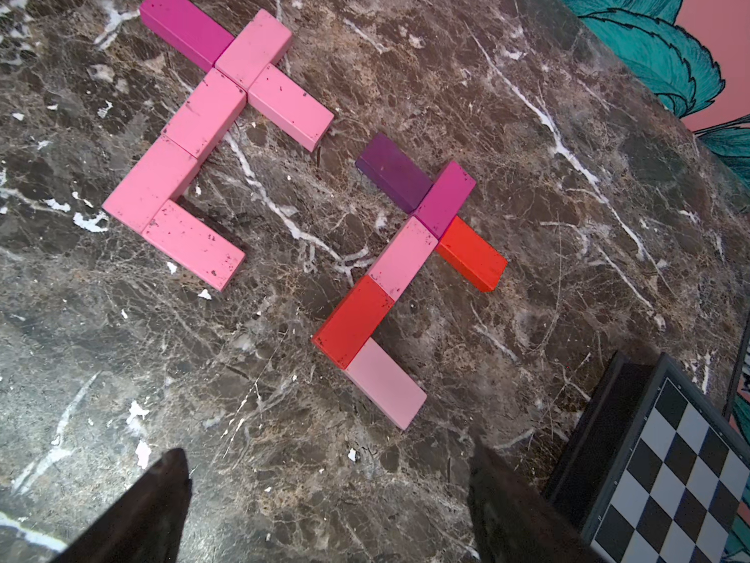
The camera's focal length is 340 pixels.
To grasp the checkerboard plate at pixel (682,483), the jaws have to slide right.
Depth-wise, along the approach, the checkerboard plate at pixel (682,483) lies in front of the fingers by 110 millimeters.
